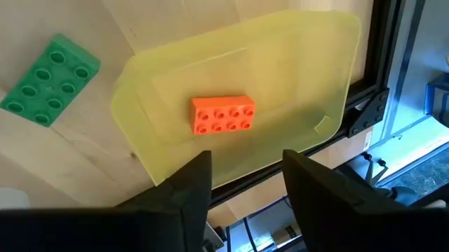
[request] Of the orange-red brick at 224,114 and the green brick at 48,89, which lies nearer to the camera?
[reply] the green brick
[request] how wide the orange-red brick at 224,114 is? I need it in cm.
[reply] 3.6 cm
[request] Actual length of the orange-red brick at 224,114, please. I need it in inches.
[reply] 2.5 in
